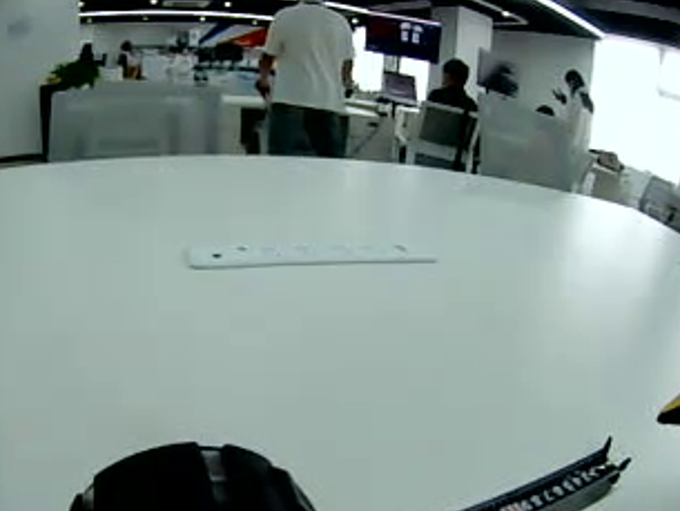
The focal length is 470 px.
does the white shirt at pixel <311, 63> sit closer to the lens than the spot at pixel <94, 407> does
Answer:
Nope.
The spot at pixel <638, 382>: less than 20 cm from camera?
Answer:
Nope.
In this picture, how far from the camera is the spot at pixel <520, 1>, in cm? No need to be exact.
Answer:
The camera is 561 cm from the spot at pixel <520, 1>.
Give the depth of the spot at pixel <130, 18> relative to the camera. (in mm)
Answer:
Roughly 5407 mm.
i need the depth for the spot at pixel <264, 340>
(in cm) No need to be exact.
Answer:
About 35 cm from the camera.
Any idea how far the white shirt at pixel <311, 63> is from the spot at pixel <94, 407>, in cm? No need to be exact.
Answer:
It comes to 328 cm.
